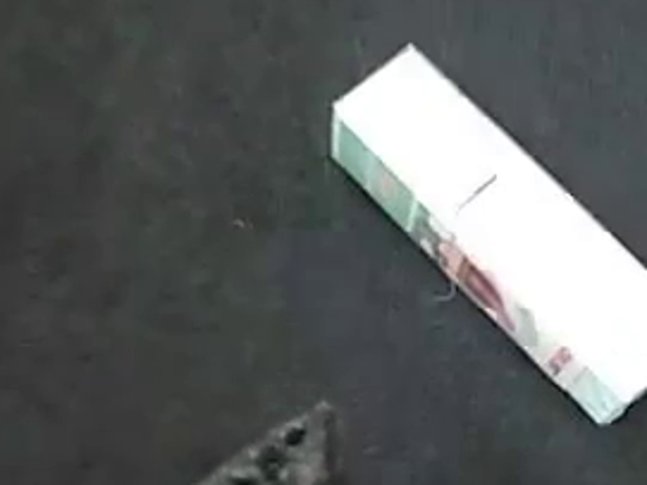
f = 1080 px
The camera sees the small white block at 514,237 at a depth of 17 cm.
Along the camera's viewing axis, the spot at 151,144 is 19 cm out.
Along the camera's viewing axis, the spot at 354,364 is 18 cm out.
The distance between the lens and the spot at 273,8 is 20 cm.
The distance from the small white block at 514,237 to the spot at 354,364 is 3 cm.
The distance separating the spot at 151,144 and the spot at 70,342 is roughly 4 cm.
